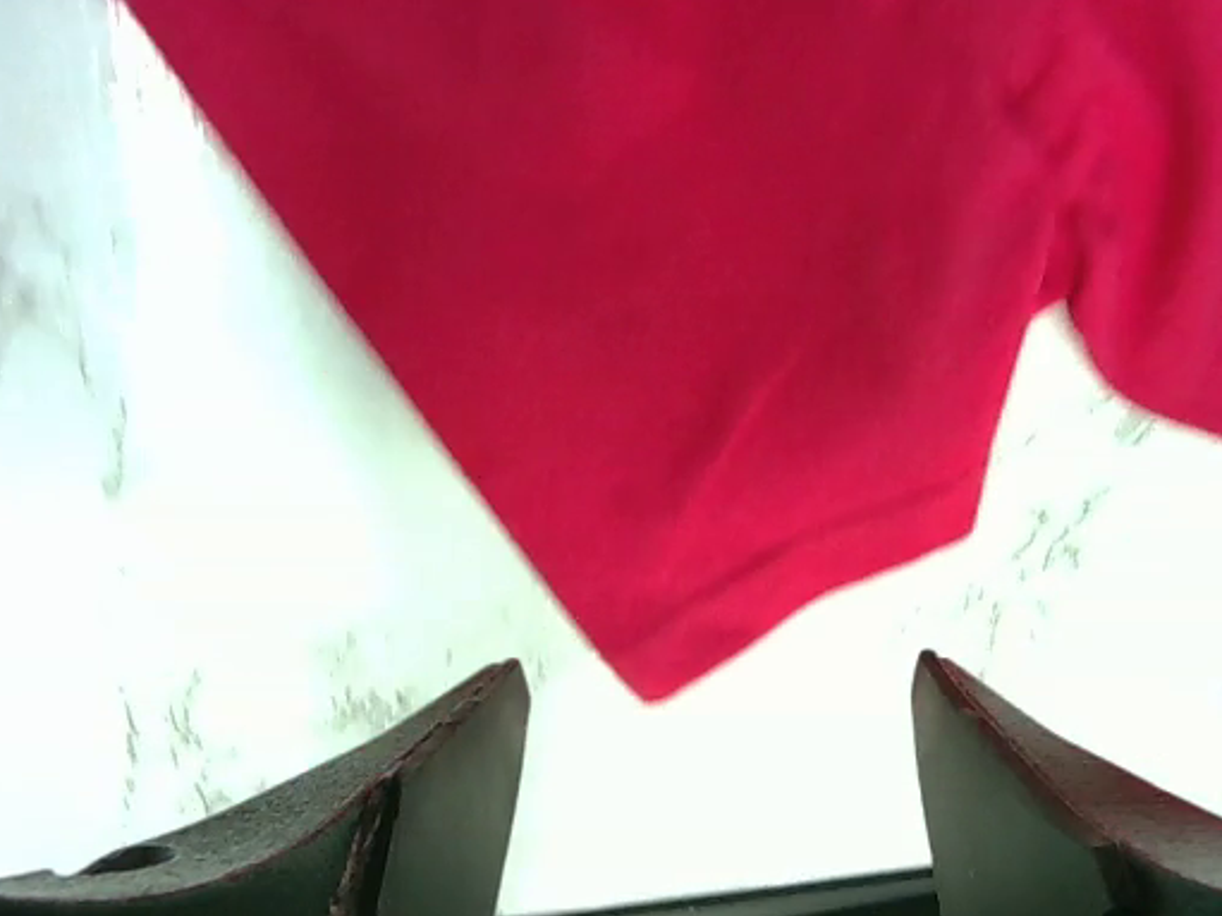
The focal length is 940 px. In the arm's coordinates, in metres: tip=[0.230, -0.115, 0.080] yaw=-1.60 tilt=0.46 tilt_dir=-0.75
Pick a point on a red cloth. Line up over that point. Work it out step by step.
Red cloth: pixel (701, 257)
Spot straight below the gripper: (616, 497)
Gap right in the image ≈ 0.019 m
Gap up in the image ≈ 0.052 m
Image right, in the arm's axes = (cos(yaw), sin(yaw)) = (cos(-1.60), sin(-1.60)) = (-0.029, -1.000)
Image up, in the arm's axes = (-sin(yaw), cos(yaw)) = (1.000, -0.029)
Move = gap right × image right + gap up × image up = 0.019 × (-0.029, -1.000) + 0.052 × (1.000, -0.029) = (0.051, -0.021) m
Target = tip + move = (0.230, -0.115) + (0.051, -0.021) = (0.281, -0.136) m
Distance to move = √(0.051² + (-0.021)²) = 0.055 m
Lined up before the move (within 0.02 m)? 0.055 ≥ 0.02, so no
